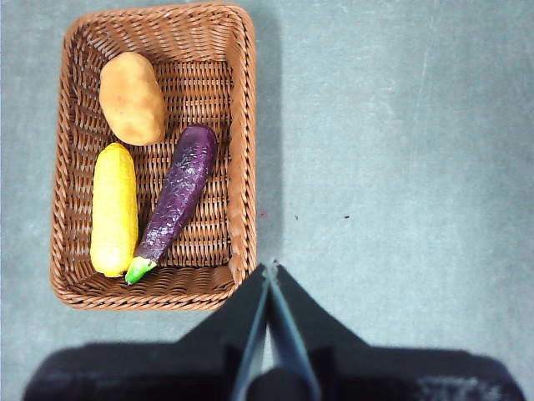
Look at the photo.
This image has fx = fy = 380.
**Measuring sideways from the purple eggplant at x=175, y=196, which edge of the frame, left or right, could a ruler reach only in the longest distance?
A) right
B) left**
A)

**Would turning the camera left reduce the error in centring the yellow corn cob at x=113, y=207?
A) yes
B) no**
A)

